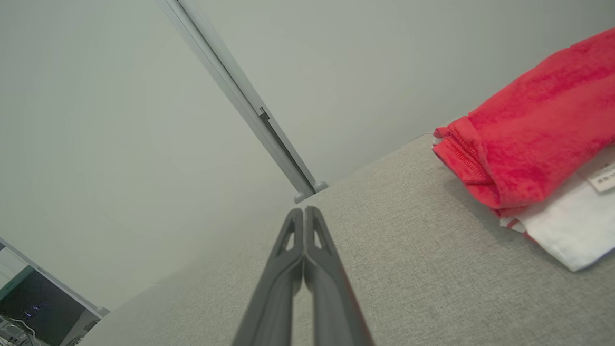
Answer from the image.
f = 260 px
Pixel <179, 200> and pixel <200, 38>: which of them is farther from the lens?
Answer:
Pixel <179, 200> lies farther out.
What's the camera depth reading for pixel <70, 50>?
Answer:
Pixel <70, 50> sits about 614 mm away.
Depth of pixel <33, 203> from the viewer?
Answer:
It's about 766 mm away.
For this image, determine the depth of pixel <315, 165>.
Answer:
Looks like 743 mm.
I need to know if pixel <194, 240> is closer than 650 mm to the camera. Write 1 for yes and 0 for no.
Answer:
0
how far is it pixel <200, 38> to pixel <396, 326>
Answer:
It comes to 692 mm.
If you measured straight from pixel <70, 50> to pixel <194, 240> with a ruler, what would you get?
Answer:
Around 602 mm, point to point.
Give me the range from the camera to pixel <396, 326>.
Answer:
177 mm, roughly.
